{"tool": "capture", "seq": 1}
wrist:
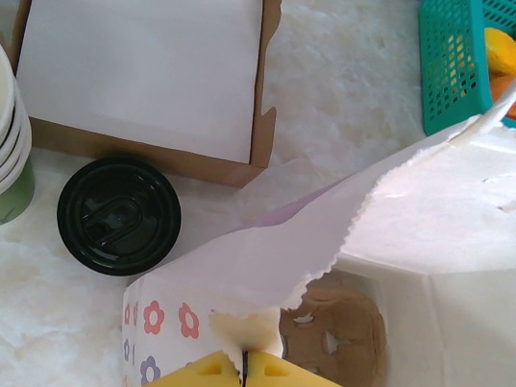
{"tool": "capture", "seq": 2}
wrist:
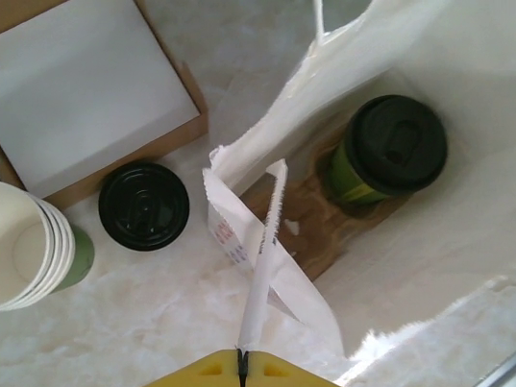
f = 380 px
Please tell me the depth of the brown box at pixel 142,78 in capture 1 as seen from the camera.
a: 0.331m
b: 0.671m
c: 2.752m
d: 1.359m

a

